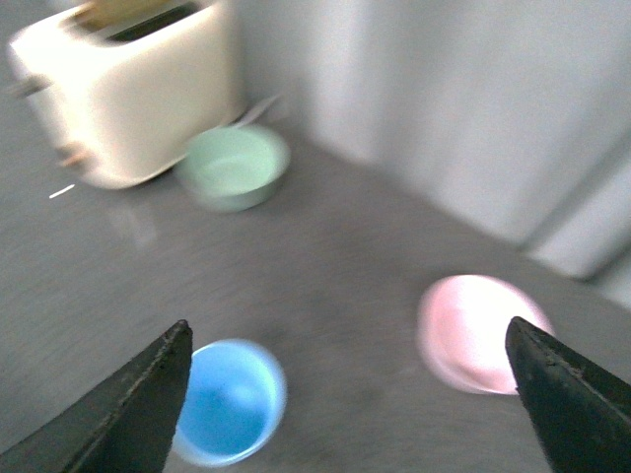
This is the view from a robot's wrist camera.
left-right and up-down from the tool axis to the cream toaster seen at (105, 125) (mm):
left by 241 / down by 35
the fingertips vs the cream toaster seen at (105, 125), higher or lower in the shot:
lower
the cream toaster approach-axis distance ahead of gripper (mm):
361
